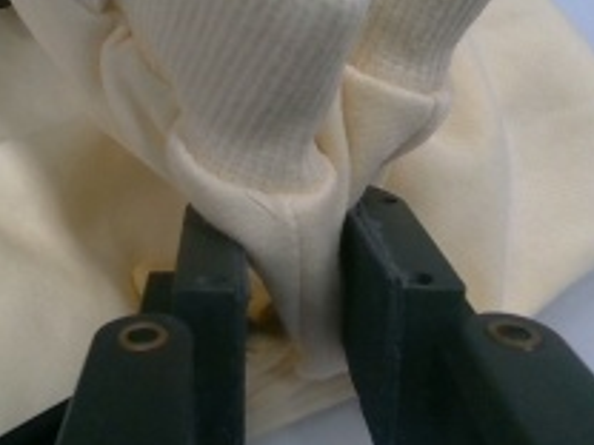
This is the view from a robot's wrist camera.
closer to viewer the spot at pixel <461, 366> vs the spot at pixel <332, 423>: The spot at pixel <461, 366>.
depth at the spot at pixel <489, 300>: 138 mm.
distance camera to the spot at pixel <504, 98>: 173 mm.
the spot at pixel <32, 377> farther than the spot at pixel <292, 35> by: 46 mm.
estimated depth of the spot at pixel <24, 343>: 124 mm.
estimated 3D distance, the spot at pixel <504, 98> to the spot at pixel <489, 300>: 63 mm.
